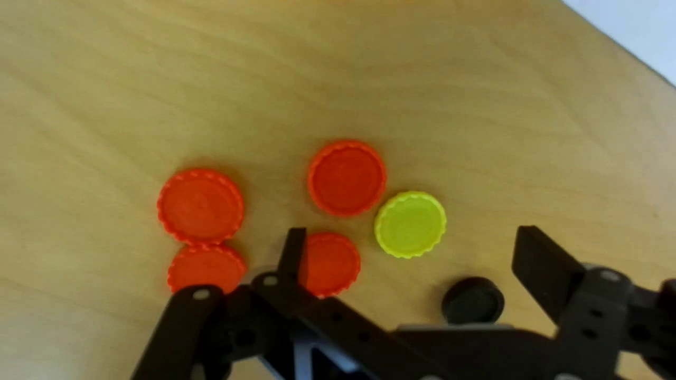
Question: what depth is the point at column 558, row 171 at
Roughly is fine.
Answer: Approximately 17 cm.

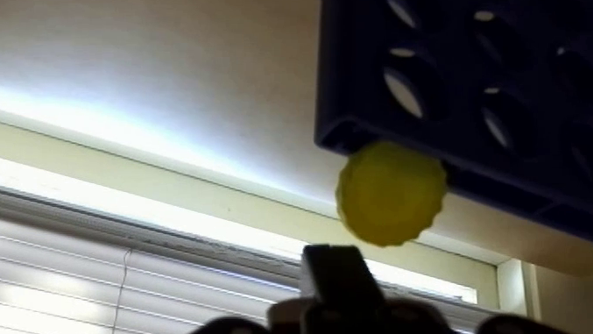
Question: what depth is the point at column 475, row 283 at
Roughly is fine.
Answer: Approximately 86 cm.

